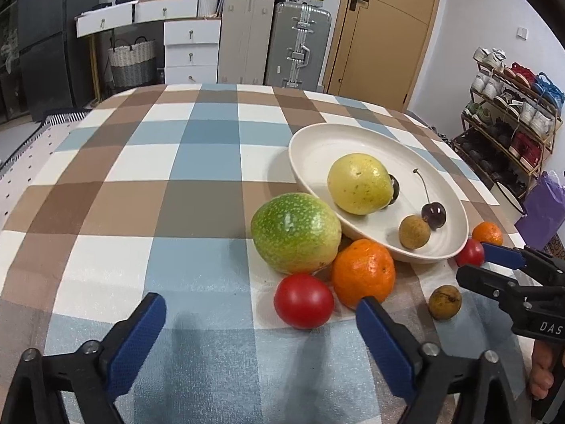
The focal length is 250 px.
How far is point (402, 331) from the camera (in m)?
0.07
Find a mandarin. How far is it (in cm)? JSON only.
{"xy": [363, 273], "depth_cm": 12.2}
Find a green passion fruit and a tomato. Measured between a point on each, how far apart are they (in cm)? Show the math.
Green passion fruit: pixel (295, 233), depth ≈ 12.5 cm
Tomato: pixel (303, 301), depth ≈ 11.8 cm
Gap across the image ≈ 3.4 cm
Depth gap = 12.5 - 11.8 = 0.7 cm
Straight-line distance = √(gap across the image² + depth gap²) = √(3.4² + 0.7²) = 3.5 cm
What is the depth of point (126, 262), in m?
0.15
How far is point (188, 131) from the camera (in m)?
0.27
